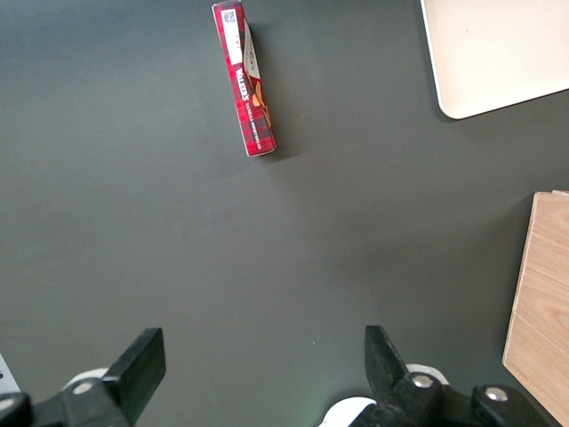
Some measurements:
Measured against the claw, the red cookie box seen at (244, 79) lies left.
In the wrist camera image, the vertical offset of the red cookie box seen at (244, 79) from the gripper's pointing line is 19.4 centimetres up.
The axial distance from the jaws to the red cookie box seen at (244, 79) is 37.2 centimetres.
